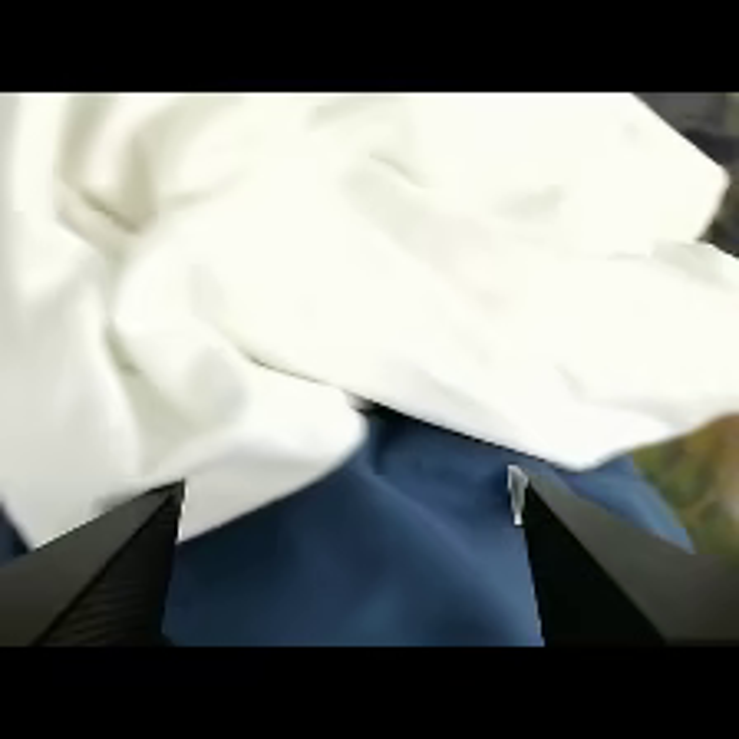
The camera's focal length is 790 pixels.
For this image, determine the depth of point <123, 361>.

18.0 centimeters

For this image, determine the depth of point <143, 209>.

20.9 centimeters

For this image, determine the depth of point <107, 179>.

20.9 centimeters

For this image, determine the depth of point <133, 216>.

20.9 centimeters

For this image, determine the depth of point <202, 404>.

17.7 centimeters

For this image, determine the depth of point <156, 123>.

21.3 centimeters

